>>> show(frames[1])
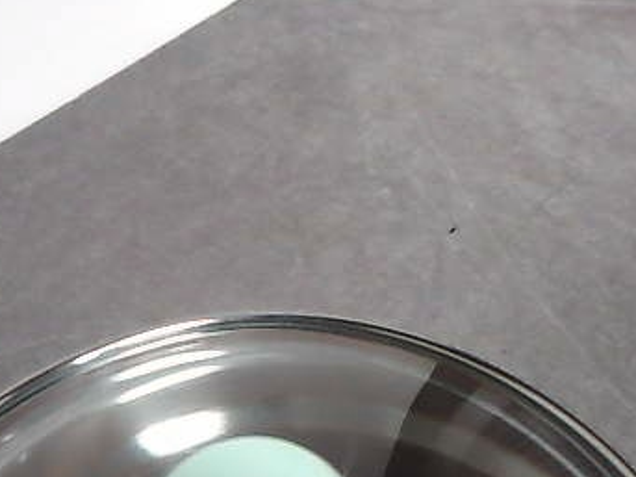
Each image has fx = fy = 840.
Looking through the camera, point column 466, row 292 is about 419 millimeters away.
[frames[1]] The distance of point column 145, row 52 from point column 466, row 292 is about 329 millimeters.
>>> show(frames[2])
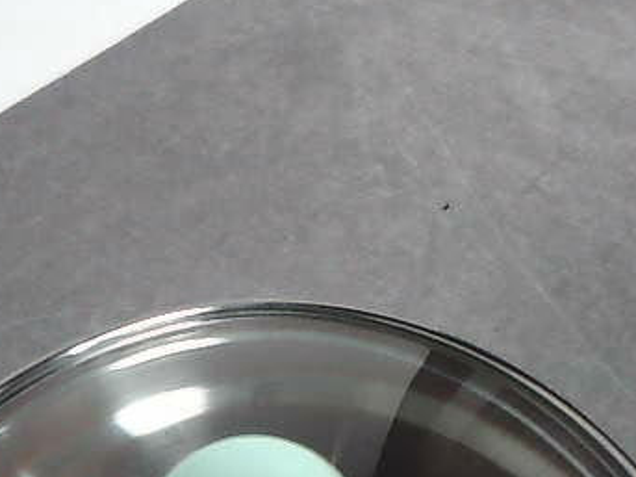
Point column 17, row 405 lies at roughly 179 millimeters from the camera.
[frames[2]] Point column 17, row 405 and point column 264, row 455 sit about 86 millimeters from each other.
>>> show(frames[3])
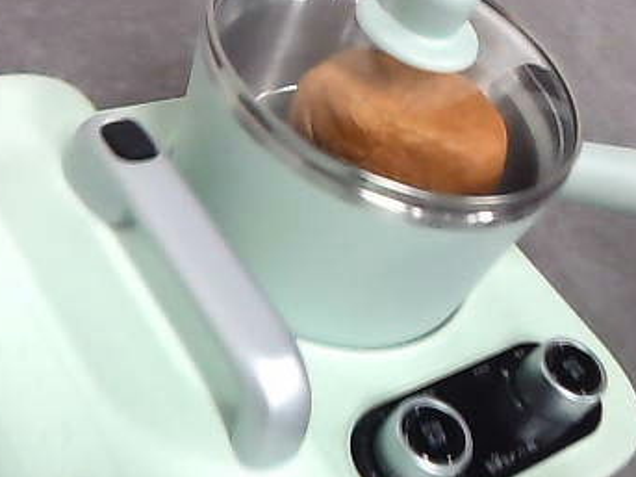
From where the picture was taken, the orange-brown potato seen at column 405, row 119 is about 339 millimeters away.
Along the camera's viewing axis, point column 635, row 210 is 409 millimeters out.
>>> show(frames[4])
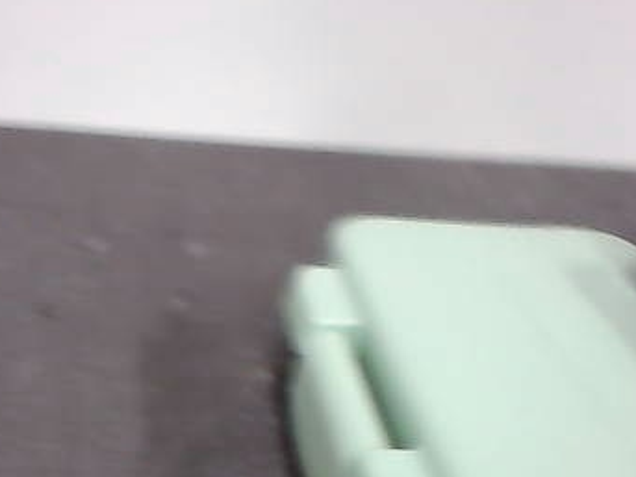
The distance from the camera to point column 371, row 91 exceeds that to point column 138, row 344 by 296 millimeters.
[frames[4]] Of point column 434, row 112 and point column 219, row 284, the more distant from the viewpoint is point column 434, row 112.
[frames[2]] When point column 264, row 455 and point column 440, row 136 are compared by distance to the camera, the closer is point column 264, row 455.
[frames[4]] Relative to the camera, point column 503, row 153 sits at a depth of 797 millimeters.
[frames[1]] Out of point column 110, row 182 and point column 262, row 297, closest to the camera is point column 262, row 297.
